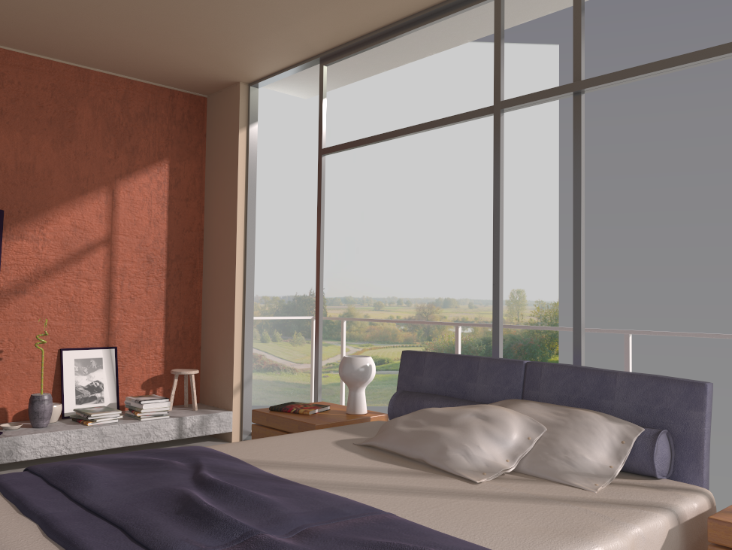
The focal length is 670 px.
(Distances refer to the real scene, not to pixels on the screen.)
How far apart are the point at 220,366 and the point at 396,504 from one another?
3.98 m

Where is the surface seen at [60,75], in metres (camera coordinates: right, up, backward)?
(-2.48, 1.62, -5.39)

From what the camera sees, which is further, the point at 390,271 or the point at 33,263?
the point at 390,271

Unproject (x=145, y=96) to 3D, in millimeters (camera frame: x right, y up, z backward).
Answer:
(-1954, 1579, -5881)

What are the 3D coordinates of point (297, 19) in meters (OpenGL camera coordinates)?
(-0.47, 1.75, -4.56)

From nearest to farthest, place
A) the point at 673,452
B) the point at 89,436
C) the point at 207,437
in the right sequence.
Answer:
the point at 673,452 < the point at 89,436 < the point at 207,437

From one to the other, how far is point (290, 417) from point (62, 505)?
5.98ft

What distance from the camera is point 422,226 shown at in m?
23.0

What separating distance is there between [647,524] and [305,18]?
3745 millimetres

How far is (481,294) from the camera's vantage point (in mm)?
23040

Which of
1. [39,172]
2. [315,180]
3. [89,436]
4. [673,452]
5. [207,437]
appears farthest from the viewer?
[315,180]

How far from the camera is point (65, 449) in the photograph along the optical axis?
4813mm

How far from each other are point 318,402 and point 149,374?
2.17m

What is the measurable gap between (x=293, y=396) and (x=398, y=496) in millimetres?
20677

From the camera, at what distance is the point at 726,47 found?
302 cm

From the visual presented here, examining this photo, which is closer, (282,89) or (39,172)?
(39,172)

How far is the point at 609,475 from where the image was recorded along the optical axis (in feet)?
8.20

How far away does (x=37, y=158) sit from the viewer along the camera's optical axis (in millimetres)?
5258

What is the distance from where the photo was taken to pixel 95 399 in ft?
17.9

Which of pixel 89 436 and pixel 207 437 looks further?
pixel 207 437

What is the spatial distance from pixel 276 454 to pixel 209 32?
3.25 m

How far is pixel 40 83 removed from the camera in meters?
5.29

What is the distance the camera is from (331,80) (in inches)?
230
